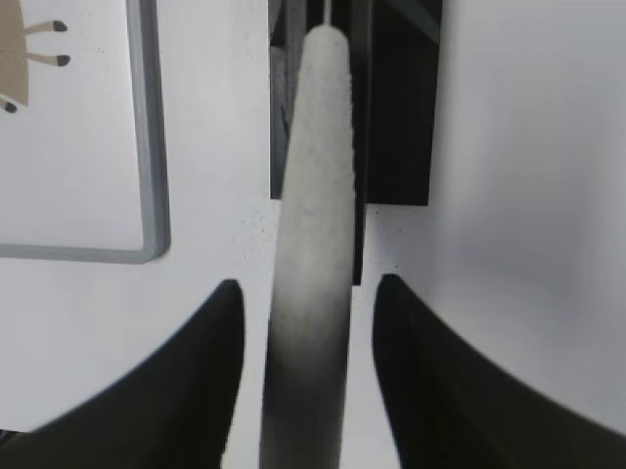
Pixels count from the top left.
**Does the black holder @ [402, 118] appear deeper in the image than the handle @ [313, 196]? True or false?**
True.

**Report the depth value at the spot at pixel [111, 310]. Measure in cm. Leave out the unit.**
27.5

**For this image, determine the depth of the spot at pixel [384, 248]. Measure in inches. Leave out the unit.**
9.8

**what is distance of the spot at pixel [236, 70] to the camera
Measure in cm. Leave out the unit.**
23.8

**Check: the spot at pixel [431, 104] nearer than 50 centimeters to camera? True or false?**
True.

